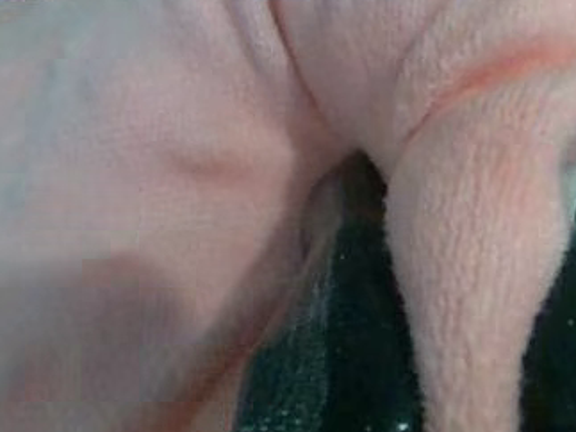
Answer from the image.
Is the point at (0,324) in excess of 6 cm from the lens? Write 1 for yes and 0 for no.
1
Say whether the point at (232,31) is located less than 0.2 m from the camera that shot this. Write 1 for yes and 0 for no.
1
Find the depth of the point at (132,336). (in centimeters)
10.2 cm
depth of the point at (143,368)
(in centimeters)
9.9 cm
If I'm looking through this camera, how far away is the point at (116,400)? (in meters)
0.097 m
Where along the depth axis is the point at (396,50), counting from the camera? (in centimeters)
8.0 cm
